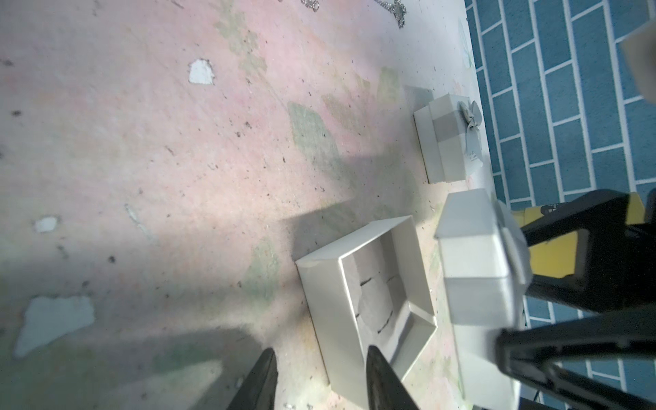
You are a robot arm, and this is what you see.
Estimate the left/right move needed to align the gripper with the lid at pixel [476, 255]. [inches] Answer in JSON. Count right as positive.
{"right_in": 2}
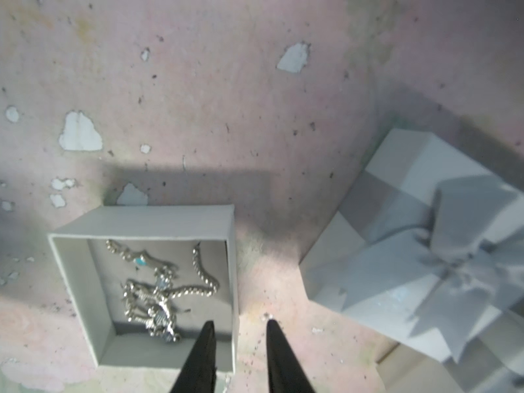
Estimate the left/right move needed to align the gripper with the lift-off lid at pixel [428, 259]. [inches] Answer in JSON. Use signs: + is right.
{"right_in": 3}
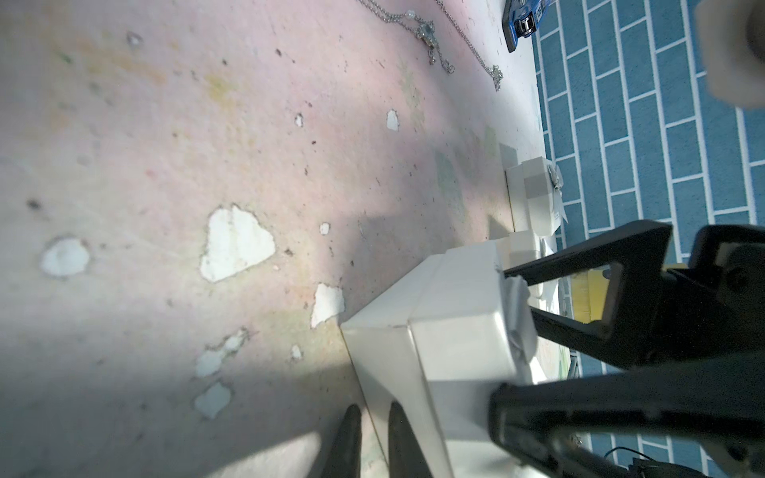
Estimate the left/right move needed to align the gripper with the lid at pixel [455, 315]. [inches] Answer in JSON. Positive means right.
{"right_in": 1}
